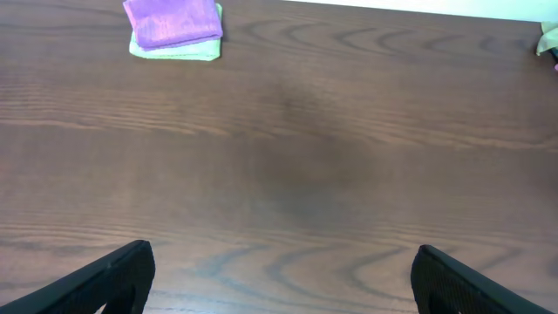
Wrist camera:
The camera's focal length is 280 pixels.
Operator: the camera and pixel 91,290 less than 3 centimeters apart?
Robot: No.
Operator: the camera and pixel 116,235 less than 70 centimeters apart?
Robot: Yes.
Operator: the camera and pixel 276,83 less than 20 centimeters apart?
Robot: No.
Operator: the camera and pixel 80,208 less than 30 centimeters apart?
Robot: No.
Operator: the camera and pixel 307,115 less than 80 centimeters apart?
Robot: Yes.
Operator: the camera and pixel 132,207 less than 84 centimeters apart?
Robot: Yes.
